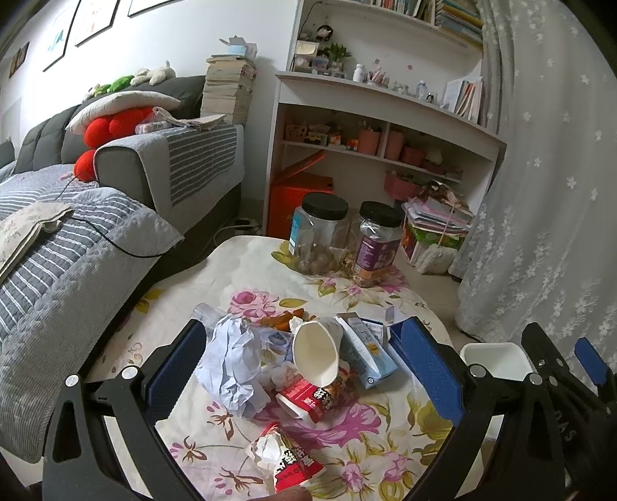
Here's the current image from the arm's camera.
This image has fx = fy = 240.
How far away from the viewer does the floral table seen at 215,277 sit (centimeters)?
Roughly 47.1 centimeters from the viewpoint.
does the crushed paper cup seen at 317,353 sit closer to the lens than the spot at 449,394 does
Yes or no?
No.
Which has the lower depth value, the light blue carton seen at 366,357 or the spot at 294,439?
I'd say the spot at 294,439.
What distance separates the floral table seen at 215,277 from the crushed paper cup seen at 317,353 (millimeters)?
That's roughly 296 millimeters.
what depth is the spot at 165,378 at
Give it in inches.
Somewhere near 2.6 inches.
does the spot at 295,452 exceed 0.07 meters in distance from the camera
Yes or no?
Yes.
